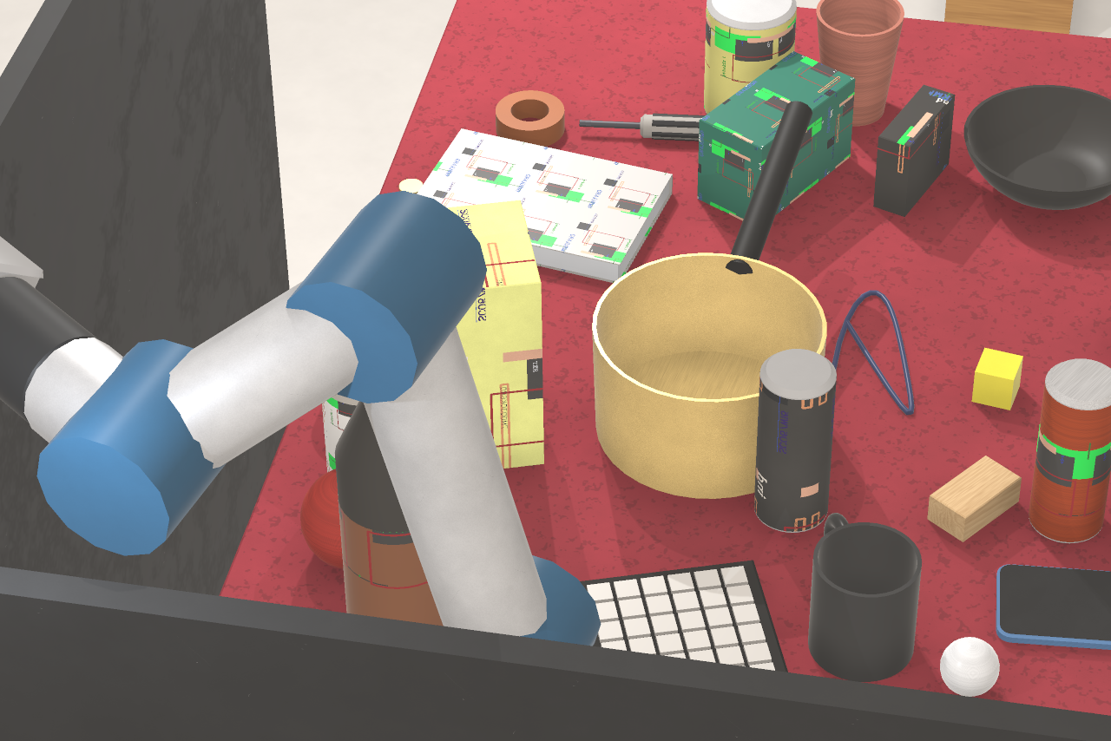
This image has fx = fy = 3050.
Q1. What's the depth to the box at (x=913, y=150)? Use m.
A1. 2.42 meters

Q2. What's the depth to the screwdriver at (x=657, y=126)? Use m.
A2. 2.53 meters

Q3. What's the depth to the coin at (x=410, y=186)? Use m.
A3. 2.50 meters

Q4. What's the depth to the spot at pixel (x=806, y=298)? Use m.
A4. 2.24 meters

